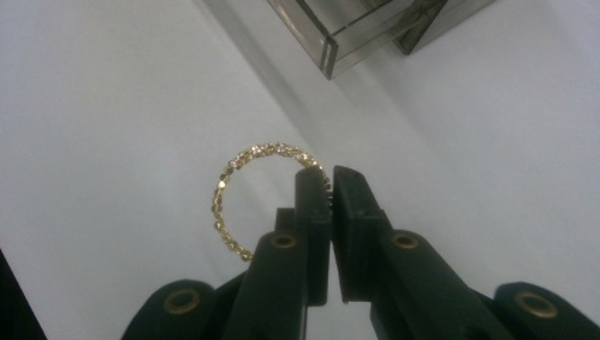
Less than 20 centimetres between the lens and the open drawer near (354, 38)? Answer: Yep.
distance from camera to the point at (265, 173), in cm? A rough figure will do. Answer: 18 centimetres.
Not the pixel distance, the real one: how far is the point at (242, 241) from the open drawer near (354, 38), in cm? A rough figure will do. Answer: 12 centimetres.
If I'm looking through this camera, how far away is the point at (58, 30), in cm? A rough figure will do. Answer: 18 centimetres.
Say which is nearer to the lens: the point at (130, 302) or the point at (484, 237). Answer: The point at (130, 302).
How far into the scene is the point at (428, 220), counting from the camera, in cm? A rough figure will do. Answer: 18 centimetres.
